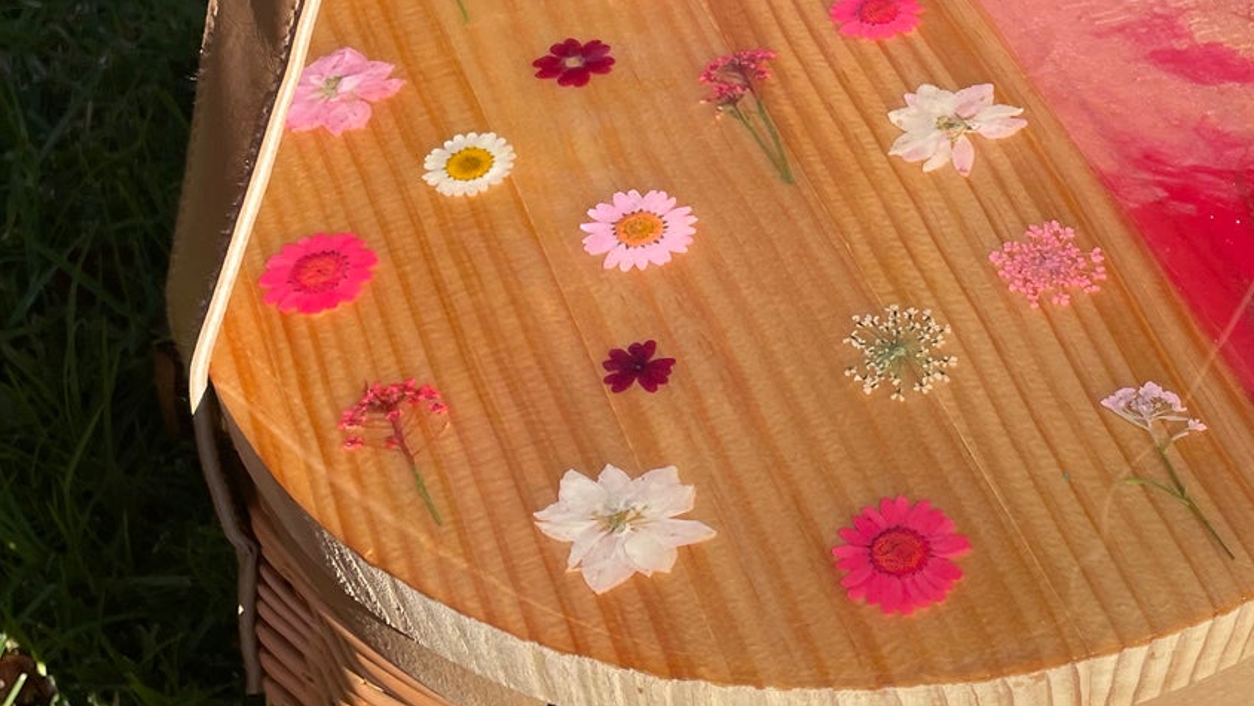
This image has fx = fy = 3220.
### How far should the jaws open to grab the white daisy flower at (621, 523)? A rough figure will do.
In reality, the white daisy flower at (621, 523) is 34mm wide.

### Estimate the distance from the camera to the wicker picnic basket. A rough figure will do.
From where the picture was taken, the wicker picnic basket is about 722mm away.

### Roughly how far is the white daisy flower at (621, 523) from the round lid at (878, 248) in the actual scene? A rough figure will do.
Measured point to point, the white daisy flower at (621, 523) and the round lid at (878, 248) are 99mm apart.

